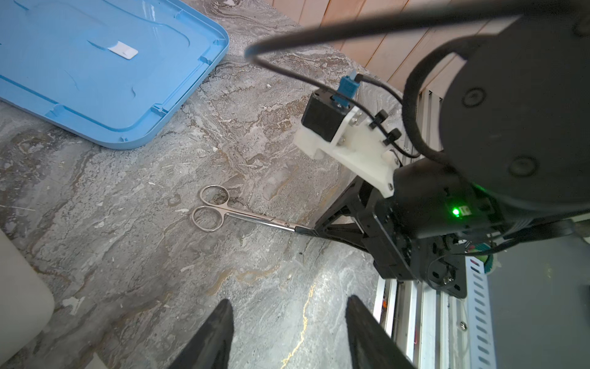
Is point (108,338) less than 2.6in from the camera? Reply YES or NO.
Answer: NO
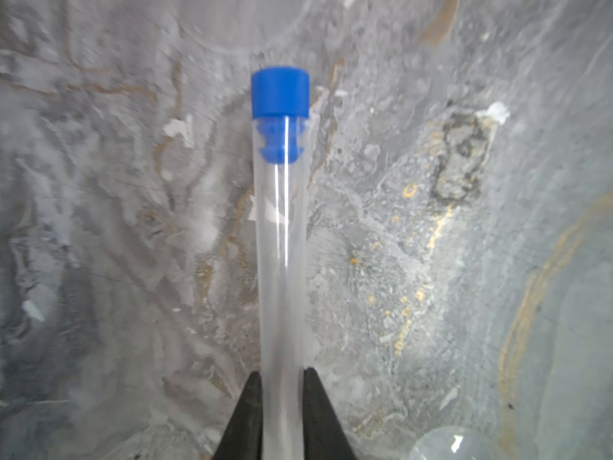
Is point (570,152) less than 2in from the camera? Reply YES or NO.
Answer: NO
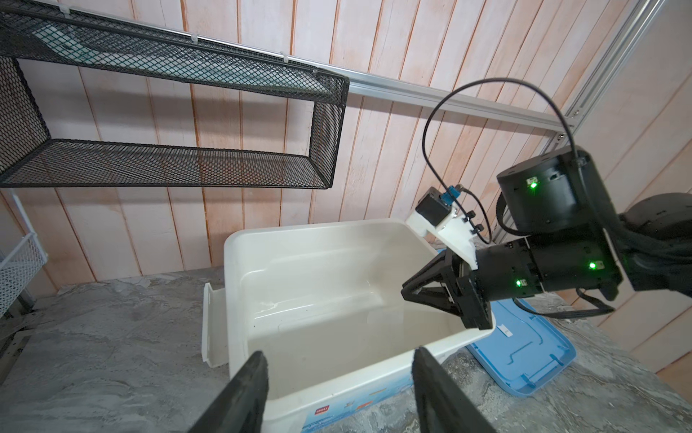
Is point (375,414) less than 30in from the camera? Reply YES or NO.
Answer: YES
